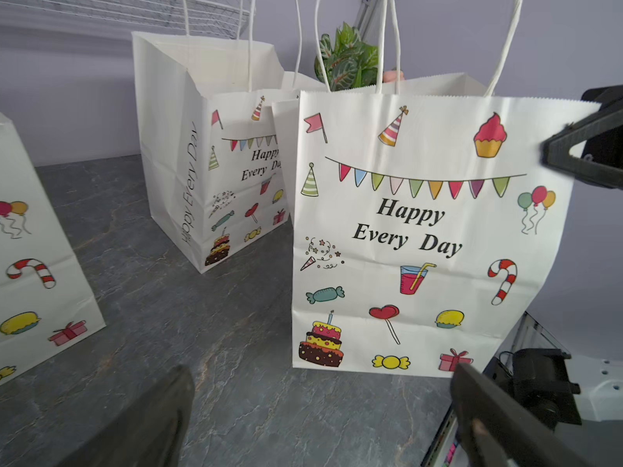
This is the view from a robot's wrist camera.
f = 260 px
**Question:** Estimate depth: the spot at (522, 130). (in m) Digits only.
**Answer:** 0.163

**Question:** which one is more distant the spot at (493, 428) or the spot at (602, 274)
**Answer:** spot at (602, 274)

**Question:** Tell me how far it is between the spot at (559, 205) and the spot at (602, 274). (in m) Digits only.
**Answer:** 0.542

**Question:** delta depth the spot at (236, 141) vs the spot at (176, 421)? (in m) Digits only.
**Answer:** 0.227

**Question:** how far is it the spot at (522, 130) to the spot at (236, 141)
(in m) Digits only.
**Answer:** 0.274

**Question:** Depth of the spot at (545, 18) from the viewer? (in m) Digits only.
**Answer:** 0.471

**Question:** Estimate the distance from the camera to the spot at (559, 205). (in m) Digits only.
**Answer:** 0.176

**Question:** If you measured straight from the spot at (176, 421) to the spot at (545, 18) with a ruler, what would you get? (in m) Digits only.
**Answer:** 0.751

